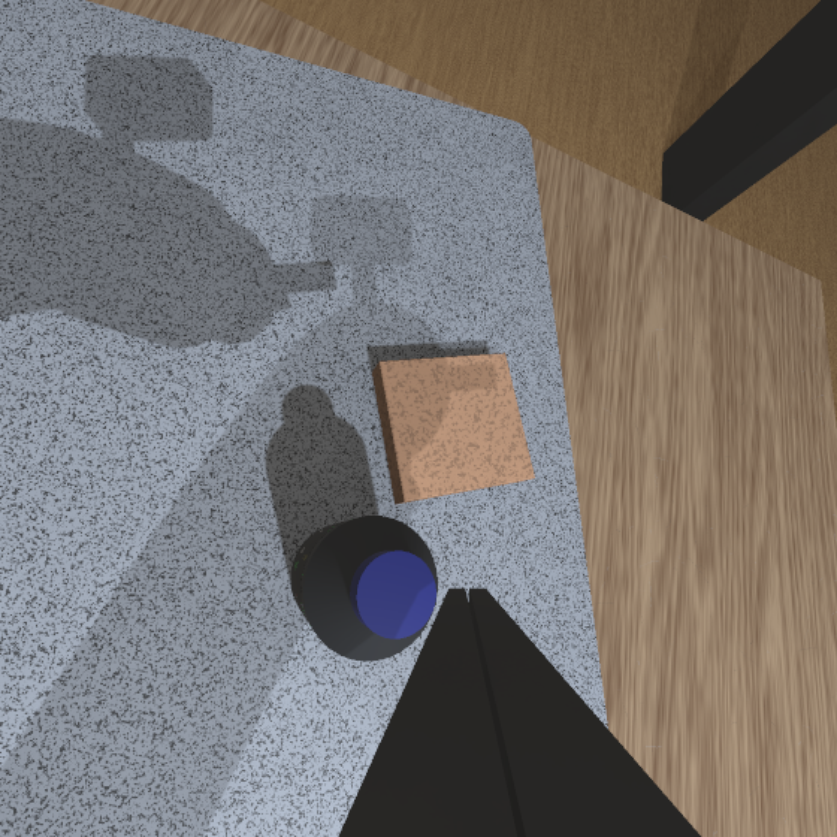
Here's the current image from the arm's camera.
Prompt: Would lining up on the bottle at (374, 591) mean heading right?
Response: no

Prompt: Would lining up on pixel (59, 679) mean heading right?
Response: no

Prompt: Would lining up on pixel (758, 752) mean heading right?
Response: yes

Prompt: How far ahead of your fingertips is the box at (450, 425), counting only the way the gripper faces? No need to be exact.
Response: Around 20 cm forward.

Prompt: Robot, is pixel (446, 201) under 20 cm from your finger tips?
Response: no

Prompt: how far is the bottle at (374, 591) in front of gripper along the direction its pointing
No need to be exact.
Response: Estimated 5 cm.

